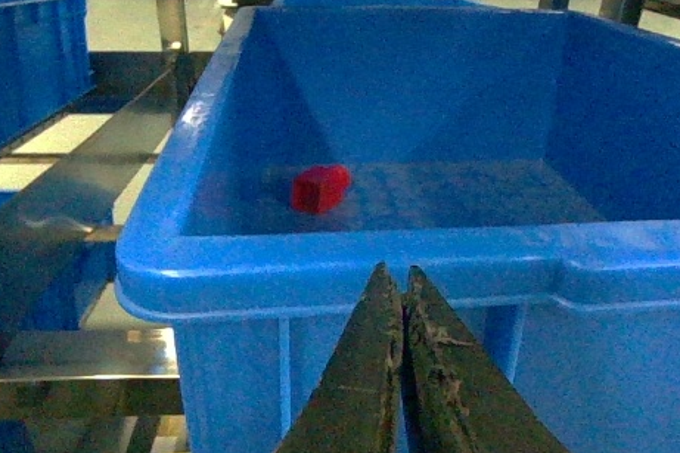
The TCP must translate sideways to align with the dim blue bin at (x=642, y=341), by 8.1 centimetres to the right.
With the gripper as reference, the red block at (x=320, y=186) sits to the left.
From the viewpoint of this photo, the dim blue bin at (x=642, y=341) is 17.9 centimetres away.
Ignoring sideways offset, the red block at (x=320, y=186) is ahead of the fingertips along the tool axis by 37.3 centimetres.
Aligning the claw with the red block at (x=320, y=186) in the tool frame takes 3.7 centimetres to the left and 22.8 centimetres down.
